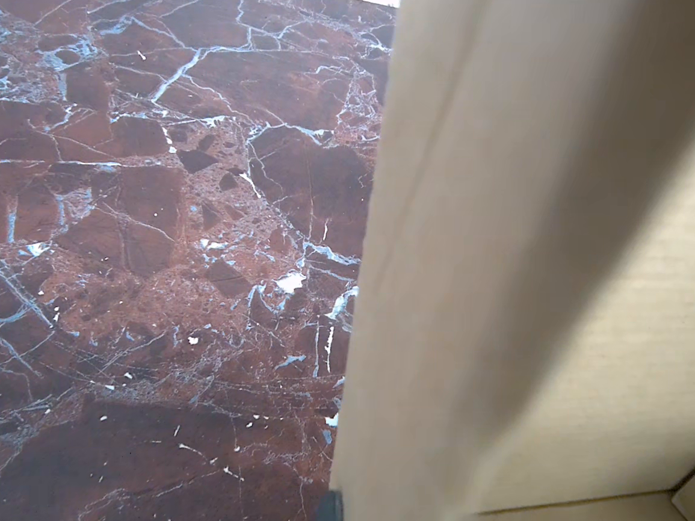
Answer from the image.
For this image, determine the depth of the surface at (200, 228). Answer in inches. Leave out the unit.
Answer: 12.5
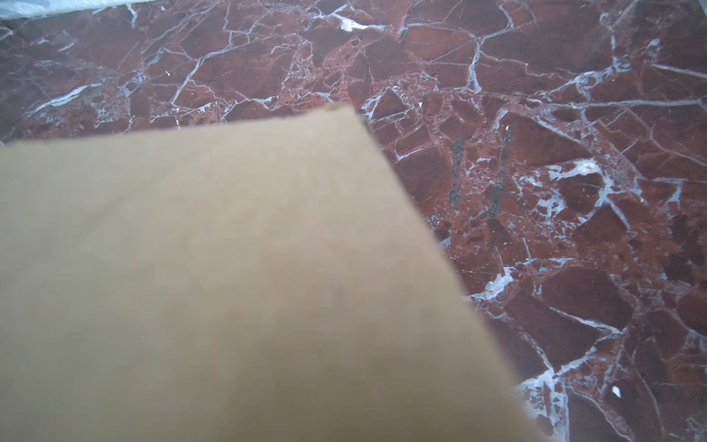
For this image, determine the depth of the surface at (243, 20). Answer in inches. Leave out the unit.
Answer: 15.4
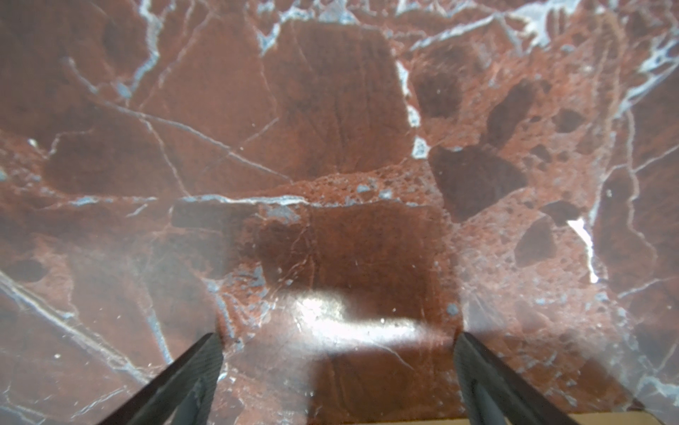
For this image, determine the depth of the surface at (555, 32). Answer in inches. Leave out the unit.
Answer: 2.7
